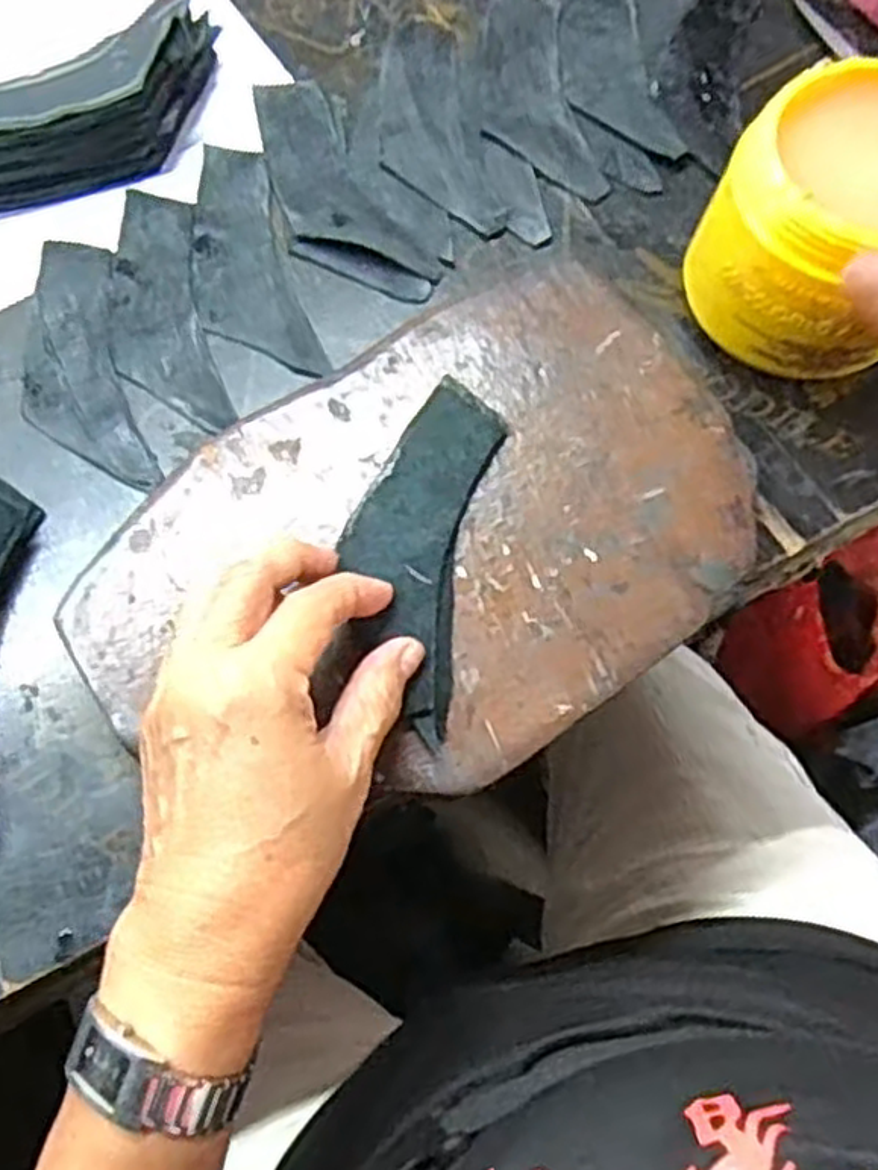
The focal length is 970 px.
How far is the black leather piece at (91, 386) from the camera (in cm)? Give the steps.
Edge pixels: (60, 241), (118, 481)
Actual size ≈ 11.1 cm
Apparent size = √((118 − 60)² + (481 − 241)²) = 247 px
Distance from the camera = focal length × actual size ÷ apparent size = 970 × 11.1 ÷ 247 = 43.6 cm
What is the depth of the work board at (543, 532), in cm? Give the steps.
Edge pixels: (119, 742), (709, 385)
Actual size ≈ 26.9 cm
Apparent size = √((709 − 119)² + (742 − 385)²) = 690 px
Distance from the camera = focal length × actual size ÷ apparent size = 970 × 26.9 ÷ 690 = 37.8 cm
